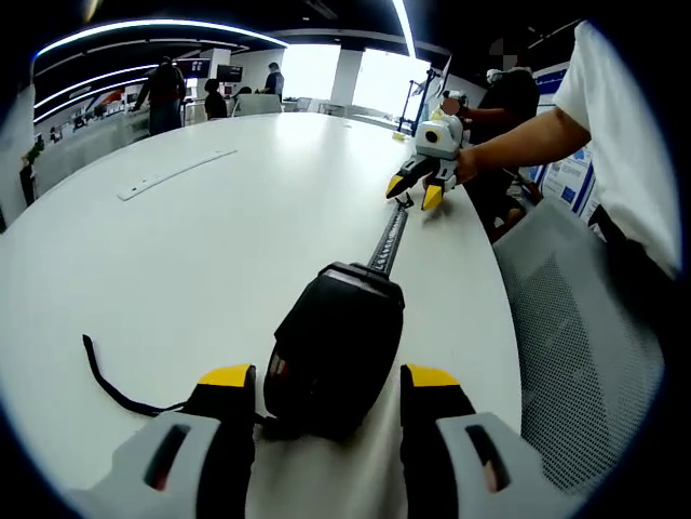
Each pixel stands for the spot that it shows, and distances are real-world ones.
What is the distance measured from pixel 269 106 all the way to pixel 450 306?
173.7cm

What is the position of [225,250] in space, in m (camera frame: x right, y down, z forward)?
(-0.111, -0.014, 0.204)

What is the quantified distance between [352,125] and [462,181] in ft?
3.425

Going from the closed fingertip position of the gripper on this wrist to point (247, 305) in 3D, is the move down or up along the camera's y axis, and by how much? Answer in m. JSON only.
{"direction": "up", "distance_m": 0.027}

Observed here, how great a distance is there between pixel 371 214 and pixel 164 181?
1.203 feet

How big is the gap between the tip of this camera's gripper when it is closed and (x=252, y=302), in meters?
0.093

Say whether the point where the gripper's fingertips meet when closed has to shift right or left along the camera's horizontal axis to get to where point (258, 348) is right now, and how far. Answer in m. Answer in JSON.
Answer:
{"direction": "left", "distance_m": 0.058}

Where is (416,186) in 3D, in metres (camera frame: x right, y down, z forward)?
(0.178, -0.179, 0.475)

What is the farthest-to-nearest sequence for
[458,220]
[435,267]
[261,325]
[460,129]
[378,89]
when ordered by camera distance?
[378,89]
[458,220]
[460,129]
[435,267]
[261,325]

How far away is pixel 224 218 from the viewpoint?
0.792 feet

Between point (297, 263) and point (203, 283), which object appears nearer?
point (203, 283)

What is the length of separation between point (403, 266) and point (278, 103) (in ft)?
5.792

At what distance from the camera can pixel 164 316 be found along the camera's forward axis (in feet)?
0.446

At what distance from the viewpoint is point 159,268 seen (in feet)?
0.547

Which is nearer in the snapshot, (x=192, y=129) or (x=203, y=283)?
(x=203, y=283)

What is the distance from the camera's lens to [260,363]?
0.133 metres

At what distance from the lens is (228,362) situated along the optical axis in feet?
0.417

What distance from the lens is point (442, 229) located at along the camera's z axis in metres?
0.332

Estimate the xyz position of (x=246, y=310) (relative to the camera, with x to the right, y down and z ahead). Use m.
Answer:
(-0.070, 0.035, 0.161)

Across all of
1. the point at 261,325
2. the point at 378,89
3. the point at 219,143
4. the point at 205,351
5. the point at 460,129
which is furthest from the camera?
the point at 378,89

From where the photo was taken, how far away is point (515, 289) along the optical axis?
0.840 feet

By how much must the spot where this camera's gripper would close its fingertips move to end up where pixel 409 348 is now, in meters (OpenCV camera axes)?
(0.053, 0.007, 0.048)

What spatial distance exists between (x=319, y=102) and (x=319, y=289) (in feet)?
19.010

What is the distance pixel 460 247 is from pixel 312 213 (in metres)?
0.220

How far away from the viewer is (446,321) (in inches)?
7.51

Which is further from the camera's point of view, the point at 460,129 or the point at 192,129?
the point at 192,129

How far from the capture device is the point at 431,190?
33.2cm
